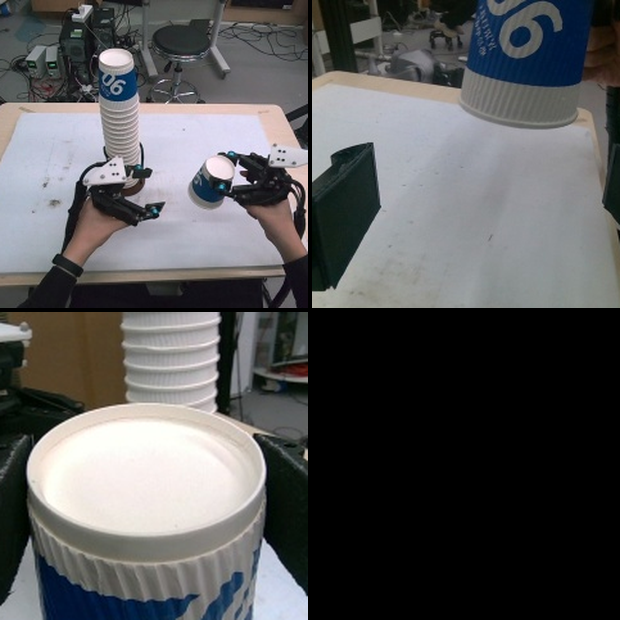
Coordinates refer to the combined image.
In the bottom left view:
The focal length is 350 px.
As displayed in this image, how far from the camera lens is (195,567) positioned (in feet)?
0.242

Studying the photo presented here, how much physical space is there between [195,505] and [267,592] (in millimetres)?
289

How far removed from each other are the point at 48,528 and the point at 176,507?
30 mm

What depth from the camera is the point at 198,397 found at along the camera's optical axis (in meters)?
0.287

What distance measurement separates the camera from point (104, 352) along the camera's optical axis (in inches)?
76.17

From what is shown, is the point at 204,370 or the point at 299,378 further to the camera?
the point at 299,378

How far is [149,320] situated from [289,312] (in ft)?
10.712

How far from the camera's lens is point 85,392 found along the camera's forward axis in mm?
1988

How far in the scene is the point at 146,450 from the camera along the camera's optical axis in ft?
0.337

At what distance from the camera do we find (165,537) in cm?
7.0

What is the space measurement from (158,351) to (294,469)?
195 mm

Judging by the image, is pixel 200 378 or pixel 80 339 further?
pixel 80 339

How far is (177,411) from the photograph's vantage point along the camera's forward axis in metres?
0.119

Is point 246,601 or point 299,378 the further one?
point 299,378

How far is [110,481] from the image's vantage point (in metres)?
0.090

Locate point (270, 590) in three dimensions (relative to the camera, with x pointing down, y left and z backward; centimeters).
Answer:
(11.7, -10.8, -33.5)

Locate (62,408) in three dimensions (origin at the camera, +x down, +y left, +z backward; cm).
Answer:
(-4.4, 6.9, -25.8)

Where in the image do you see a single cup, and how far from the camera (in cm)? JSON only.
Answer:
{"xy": [144, 550], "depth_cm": 7.1}
